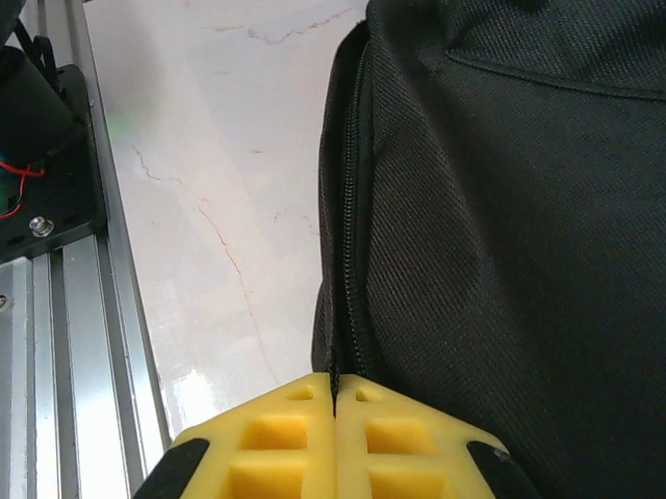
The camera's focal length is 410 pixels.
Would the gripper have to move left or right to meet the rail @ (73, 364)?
Left.
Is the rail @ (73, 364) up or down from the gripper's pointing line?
Down.
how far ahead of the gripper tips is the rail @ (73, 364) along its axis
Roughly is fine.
0.09 meters.
